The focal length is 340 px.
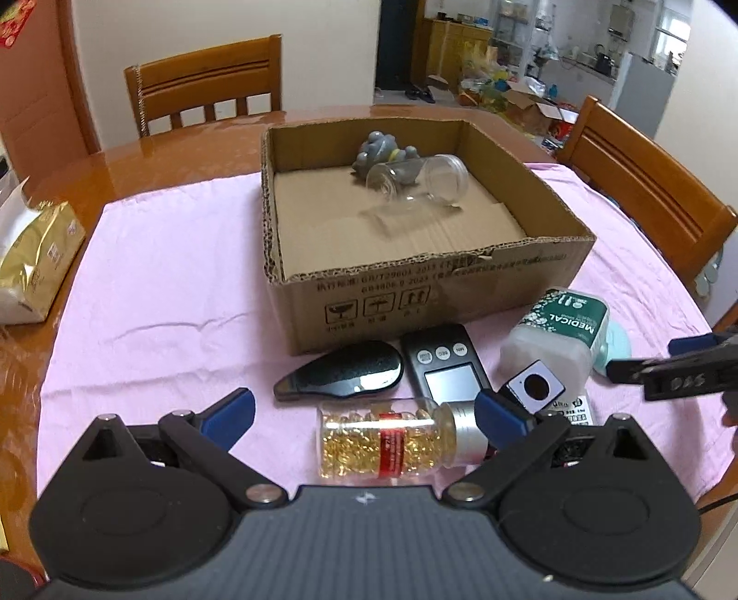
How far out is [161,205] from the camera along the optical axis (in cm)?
34.2

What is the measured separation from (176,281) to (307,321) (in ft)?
0.496

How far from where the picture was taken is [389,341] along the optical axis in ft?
0.814

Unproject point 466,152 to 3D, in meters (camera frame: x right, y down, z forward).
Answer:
(0.129, -0.202, 0.390)

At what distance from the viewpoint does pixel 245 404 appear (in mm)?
124

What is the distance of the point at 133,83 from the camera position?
0.519m

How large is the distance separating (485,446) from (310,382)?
0.371ft

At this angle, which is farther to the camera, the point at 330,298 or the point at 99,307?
the point at 99,307

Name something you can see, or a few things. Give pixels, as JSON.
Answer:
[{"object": "glossy table", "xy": [83, 170]}]

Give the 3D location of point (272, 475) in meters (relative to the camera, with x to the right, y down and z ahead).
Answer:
(-0.055, 0.098, 0.184)

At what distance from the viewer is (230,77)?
625mm

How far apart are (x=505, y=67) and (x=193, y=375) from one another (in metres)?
4.275

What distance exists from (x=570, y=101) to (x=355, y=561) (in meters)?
5.032

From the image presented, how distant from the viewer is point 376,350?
23.1cm

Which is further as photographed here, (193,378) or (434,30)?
(434,30)

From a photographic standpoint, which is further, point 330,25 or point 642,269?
point 330,25

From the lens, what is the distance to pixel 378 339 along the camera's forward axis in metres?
0.246

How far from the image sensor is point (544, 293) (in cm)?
26.5
